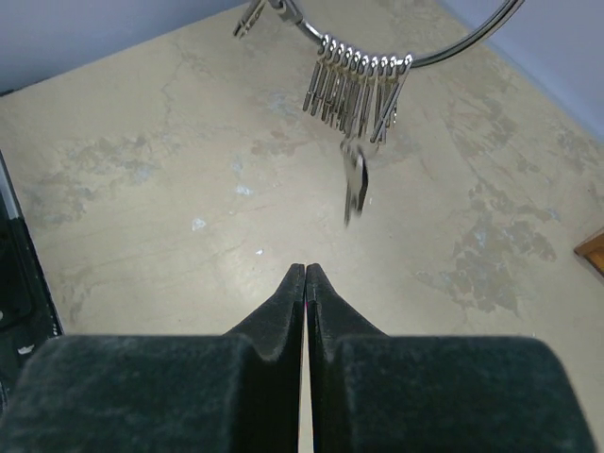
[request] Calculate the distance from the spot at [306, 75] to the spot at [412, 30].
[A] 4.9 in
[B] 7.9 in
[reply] [B] 7.9 in
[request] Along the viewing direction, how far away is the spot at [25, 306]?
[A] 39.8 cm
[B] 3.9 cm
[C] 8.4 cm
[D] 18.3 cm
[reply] [A] 39.8 cm
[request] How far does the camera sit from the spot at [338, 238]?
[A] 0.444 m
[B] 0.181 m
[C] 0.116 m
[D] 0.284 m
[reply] [A] 0.444 m
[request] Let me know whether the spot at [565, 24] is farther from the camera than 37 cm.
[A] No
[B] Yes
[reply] [B] Yes
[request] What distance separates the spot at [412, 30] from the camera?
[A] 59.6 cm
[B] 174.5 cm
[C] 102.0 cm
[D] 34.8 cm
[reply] [A] 59.6 cm
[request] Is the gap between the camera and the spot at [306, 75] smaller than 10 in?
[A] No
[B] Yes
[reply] [A] No
